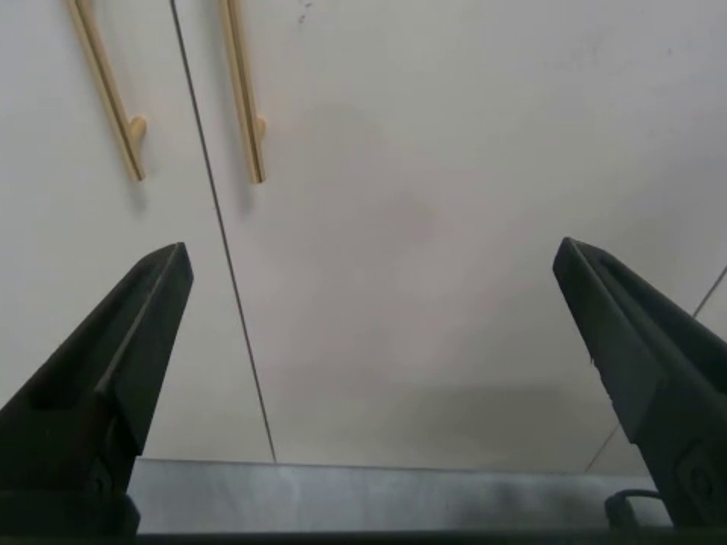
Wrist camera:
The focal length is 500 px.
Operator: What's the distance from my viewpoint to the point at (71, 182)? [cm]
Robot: about 34.0 cm
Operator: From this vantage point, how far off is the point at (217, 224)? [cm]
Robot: about 36.6 cm
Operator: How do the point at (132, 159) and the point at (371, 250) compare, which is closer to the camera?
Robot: the point at (132, 159)
